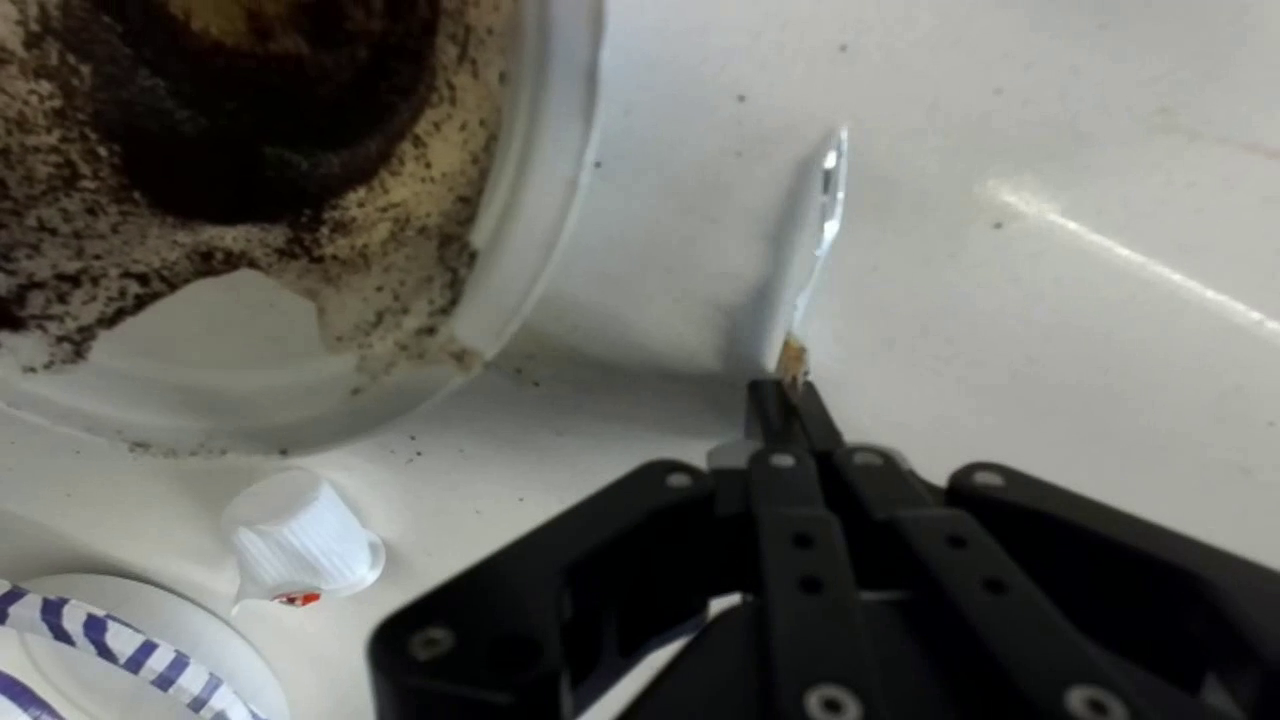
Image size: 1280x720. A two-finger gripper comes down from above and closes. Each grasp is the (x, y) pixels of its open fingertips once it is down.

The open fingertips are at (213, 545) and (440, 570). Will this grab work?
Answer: Yes

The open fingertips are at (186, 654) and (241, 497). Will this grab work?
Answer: No

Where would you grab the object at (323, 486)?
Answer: [[312, 419], [333, 626]]

